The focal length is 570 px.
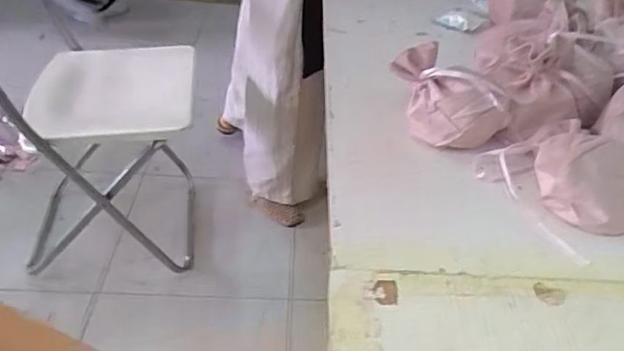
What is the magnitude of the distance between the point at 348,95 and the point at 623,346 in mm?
436

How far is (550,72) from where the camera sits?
612mm

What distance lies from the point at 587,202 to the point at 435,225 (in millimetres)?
144

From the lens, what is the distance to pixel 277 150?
4.722 feet

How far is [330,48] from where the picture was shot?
2.714ft

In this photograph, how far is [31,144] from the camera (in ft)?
3.668

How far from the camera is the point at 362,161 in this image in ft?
2.000

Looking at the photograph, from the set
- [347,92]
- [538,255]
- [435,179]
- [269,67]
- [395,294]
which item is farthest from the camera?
[269,67]

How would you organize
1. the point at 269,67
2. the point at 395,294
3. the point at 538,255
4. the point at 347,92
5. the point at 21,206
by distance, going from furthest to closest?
the point at 21,206 > the point at 269,67 > the point at 347,92 > the point at 538,255 > the point at 395,294

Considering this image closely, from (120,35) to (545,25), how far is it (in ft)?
6.409

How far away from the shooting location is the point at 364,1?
93.1 cm

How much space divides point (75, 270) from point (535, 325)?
1.237m

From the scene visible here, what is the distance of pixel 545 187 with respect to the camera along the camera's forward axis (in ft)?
1.799

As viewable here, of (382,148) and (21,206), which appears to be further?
(21,206)

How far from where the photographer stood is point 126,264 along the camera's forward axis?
54.82 inches

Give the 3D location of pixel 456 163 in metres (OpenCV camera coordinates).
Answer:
(0.156, -0.013, 0.611)

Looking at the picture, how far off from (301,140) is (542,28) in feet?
2.679

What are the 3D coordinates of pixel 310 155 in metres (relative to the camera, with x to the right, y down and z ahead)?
(-0.002, -0.051, 1.472)

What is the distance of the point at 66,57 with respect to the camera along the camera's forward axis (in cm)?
127.7

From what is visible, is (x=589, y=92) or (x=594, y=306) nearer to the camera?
(x=594, y=306)

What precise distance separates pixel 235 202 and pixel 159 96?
438mm

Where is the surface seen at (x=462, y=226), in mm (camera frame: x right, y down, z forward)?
(141, 48, 526)

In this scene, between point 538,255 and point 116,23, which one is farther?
point 116,23
